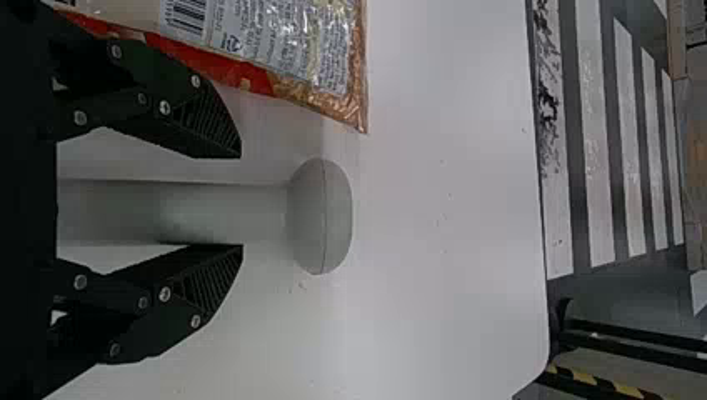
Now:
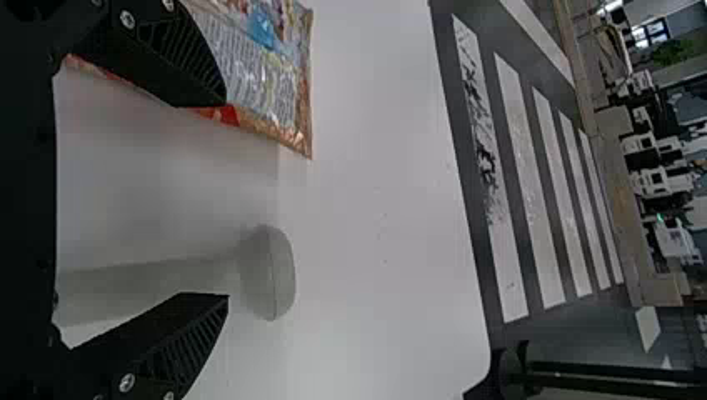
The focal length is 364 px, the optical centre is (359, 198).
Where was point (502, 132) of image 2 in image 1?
[571, 75]
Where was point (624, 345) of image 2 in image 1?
[672, 308]
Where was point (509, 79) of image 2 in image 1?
[587, 9]
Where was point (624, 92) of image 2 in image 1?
out of view
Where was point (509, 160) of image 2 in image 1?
[574, 107]
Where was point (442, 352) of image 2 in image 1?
[499, 350]
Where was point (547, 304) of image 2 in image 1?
[595, 262]
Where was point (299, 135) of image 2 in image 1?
[352, 105]
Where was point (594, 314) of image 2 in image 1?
[644, 275]
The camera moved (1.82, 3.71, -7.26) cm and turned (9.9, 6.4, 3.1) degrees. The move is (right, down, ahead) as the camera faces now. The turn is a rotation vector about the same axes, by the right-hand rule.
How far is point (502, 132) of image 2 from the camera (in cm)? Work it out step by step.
Same point in image 1: (571, 75)
Lens distortion: small
With the camera's turn undone = (571, 75) rotated by (-9.9, -6.4, -3.1) degrees = (508, 137)
Disparity in x = 508 - 502 = 6 px, too small to triangulate
Depth ≈ 295.9 cm
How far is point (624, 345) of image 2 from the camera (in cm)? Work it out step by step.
Same point in image 1: (672, 308)
Lens distortion: small
With the camera's turn undone = (672, 308) rotated by (-9.9, -6.4, -3.1) degrees = (630, 352)
Disparity in y = 352 - 345 = 7 px, too small to triangulate
Depth ≈ 430.8 cm
